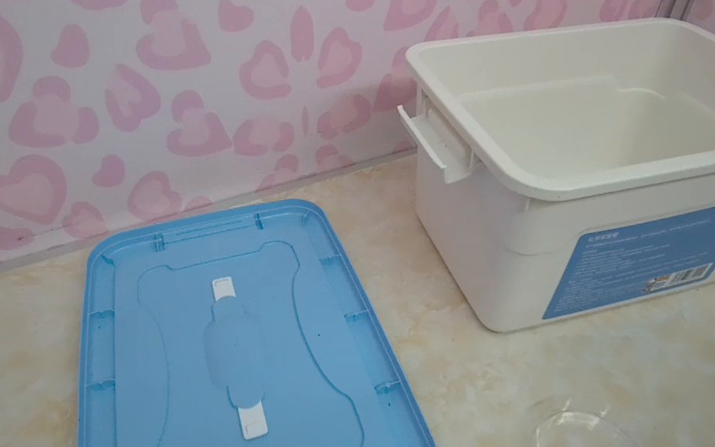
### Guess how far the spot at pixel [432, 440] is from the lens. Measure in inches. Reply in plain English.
From where the picture was taken, the spot at pixel [432, 440] is about 14.7 inches away.

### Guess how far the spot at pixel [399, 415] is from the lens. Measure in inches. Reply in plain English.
From where the picture was taken, the spot at pixel [399, 415] is about 15.9 inches away.

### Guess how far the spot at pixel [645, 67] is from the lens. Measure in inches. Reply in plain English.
From where the picture was taken, the spot at pixel [645, 67] is about 23.4 inches away.

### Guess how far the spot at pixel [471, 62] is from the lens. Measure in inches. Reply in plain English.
From where the picture was taken, the spot at pixel [471, 62] is about 20.7 inches away.

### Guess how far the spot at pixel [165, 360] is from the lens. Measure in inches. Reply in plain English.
From where the picture was taken, the spot at pixel [165, 360] is about 16.8 inches away.

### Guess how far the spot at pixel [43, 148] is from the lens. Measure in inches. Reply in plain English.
From where the picture was taken, the spot at pixel [43, 148] is about 19.8 inches away.

